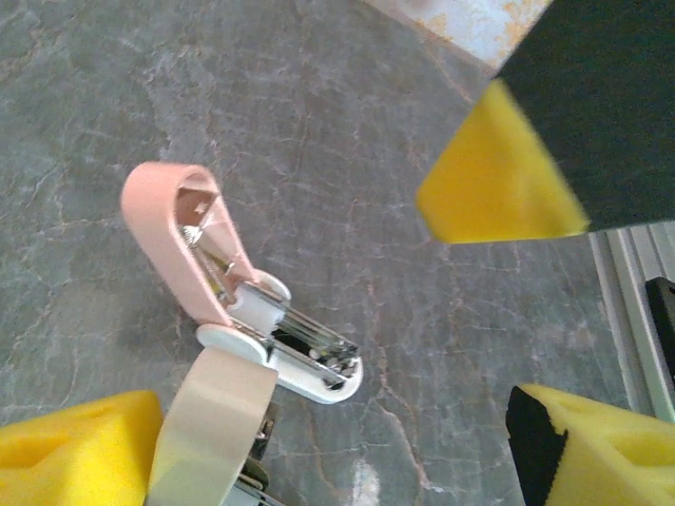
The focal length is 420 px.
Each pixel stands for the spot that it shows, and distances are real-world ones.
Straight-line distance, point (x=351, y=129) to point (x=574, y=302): 180 mm.
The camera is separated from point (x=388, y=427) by 171 mm.
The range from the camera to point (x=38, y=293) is 140 mm.
